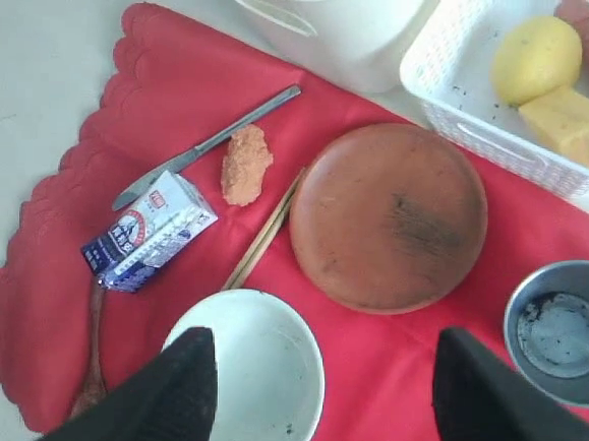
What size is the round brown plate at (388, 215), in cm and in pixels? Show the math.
True size ≈ 14.5 cm
Edge pixels: (340, 302), (439, 136)
Size in the image = √((439 − 340)² + (302 − 136)²) = 193 px
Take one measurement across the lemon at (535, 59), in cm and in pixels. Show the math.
True size ≈ 5.1 cm
Edge pixels: (522, 23), (547, 91)
Size in the image = √((547 − 522)² + (91 − 23)²) = 72 px
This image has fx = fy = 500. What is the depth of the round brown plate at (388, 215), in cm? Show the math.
Depth = focal length × true size / size in the image = 500 × 14.5 / 193 = 37.6 cm
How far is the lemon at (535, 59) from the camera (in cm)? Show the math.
Depth = focal length × true size / size in the image = 500 × 5.1 / 72 = 35.4 cm
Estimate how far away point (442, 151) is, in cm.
37.6
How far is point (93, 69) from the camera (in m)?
0.531
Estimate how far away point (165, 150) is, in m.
0.471
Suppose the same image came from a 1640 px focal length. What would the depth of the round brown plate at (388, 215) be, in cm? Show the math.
Depth = focal length × true size / size in the image = 1640 × 14.5 / 193 = 123.2 cm
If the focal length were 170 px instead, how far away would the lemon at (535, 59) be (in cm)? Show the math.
Depth = focal length × true size / size in the image = 170 × 5.1 / 72 = 12.0 cm
